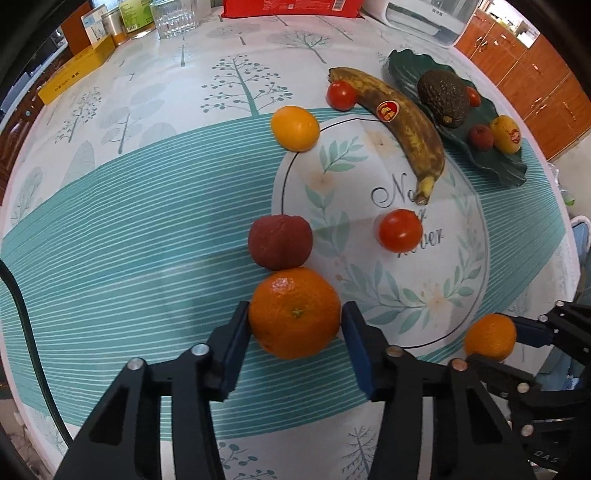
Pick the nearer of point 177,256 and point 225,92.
Point 177,256
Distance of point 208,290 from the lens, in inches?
5.0 in
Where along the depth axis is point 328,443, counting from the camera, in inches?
4.3 in
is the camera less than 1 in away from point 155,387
No
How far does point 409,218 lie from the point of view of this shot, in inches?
5.1 in
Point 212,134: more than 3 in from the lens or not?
Yes
